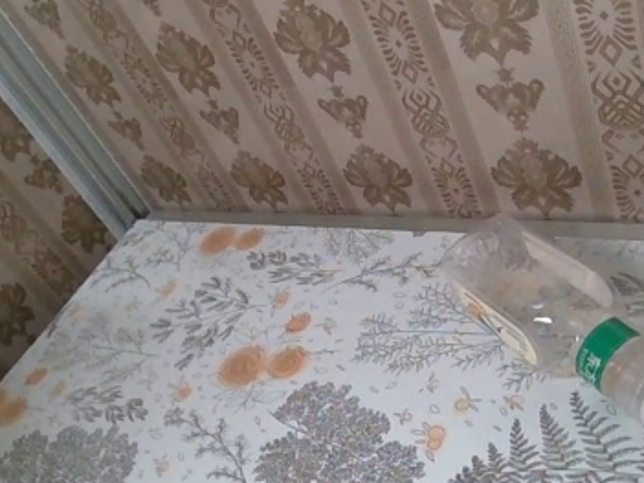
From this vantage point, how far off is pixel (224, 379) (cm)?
55.2 cm.
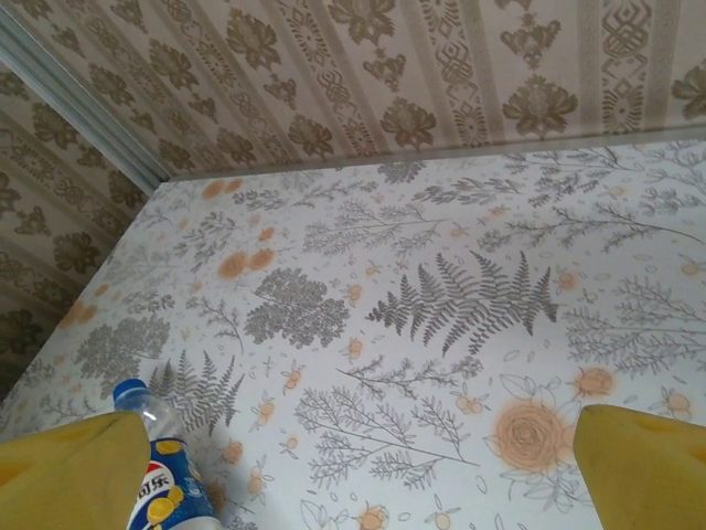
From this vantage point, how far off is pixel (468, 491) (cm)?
27.6 cm.
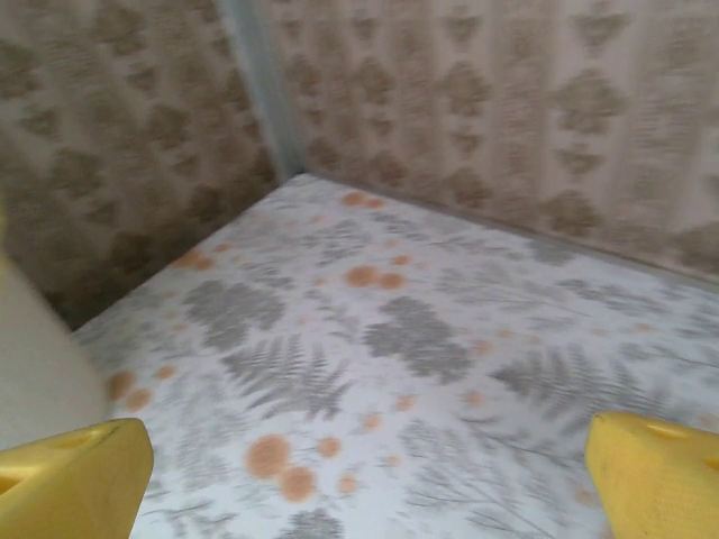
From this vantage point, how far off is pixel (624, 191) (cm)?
46.8 cm.
